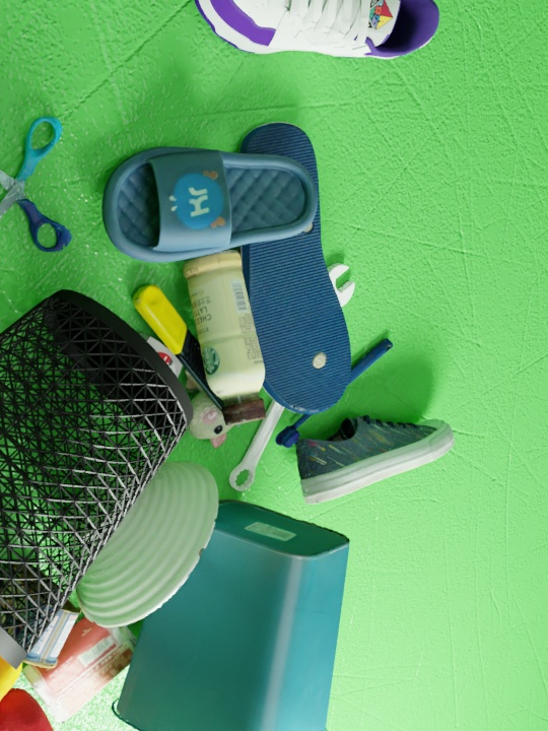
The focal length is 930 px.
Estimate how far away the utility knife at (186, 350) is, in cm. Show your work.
Opposite edges: (136, 291), (232, 421)
True span across the view ≈ 15.7 cm
Span in the image = √((232 - 136)² + (421 - 291)²) = 162 px
Distance = focal length × true span / span in the image = 930 × 15.7 / 162 = 90.1 cm
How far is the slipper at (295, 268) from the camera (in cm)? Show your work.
Opposite edges: (264, 125), (315, 413)
True span across the view ≈ 29.5 cm
Span in the image = √((315 - 264)² + (413 - 125)²) = 292 px
Distance = focal length × true span / span in the image = 930 × 29.5 / 292 = 94.0 cm
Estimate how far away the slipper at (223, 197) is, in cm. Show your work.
Opposite edges: (102, 204), (317, 204)
True span across the view ≈ 19.4 cm
Span in the image = 317 - 102 = 215 px
Distance = focal length × true span / span in the image = 930 × 19.4 / 215 = 83.9 cm
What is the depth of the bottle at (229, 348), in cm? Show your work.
Opposite edges: (210, 255), (245, 422)
True span across the view ≈ 16.3 cm
Span in the image = √((245 - 210)² + (422 - 255)²) = 171 px
Distance = focal length × true span / span in the image = 930 × 16.3 / 171 = 88.6 cm
